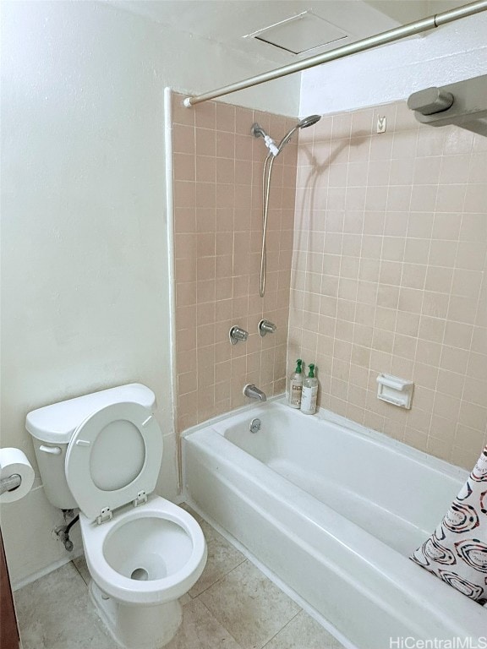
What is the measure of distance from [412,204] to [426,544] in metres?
1.29

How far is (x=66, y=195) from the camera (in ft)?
4.82

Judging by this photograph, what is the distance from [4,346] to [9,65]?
89 cm

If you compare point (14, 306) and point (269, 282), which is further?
point (269, 282)

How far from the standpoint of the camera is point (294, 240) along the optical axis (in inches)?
89.0

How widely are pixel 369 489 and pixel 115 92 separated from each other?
2024mm

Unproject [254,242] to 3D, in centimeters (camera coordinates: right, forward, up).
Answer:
(6, 208, 40)

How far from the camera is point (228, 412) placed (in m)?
2.19

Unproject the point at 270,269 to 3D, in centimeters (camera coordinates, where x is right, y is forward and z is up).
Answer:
(14, 219, 29)

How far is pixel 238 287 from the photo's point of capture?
6.78ft

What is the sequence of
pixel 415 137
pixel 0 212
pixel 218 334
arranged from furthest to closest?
pixel 218 334, pixel 415 137, pixel 0 212

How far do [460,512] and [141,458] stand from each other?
110 cm

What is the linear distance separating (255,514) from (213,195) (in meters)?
1.35

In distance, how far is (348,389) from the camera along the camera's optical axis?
2.15 meters

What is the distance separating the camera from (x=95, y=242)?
1572 mm

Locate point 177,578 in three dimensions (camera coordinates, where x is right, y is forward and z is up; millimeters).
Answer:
(-205, 1297, -786)

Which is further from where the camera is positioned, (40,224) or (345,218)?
(345,218)

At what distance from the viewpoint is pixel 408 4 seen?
152 cm

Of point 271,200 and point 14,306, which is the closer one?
point 14,306

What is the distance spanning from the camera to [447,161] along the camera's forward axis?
1647 mm

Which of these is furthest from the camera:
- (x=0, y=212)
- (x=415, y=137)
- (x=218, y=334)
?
(x=218, y=334)

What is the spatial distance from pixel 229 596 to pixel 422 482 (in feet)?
3.08

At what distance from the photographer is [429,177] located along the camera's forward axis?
5.60 feet
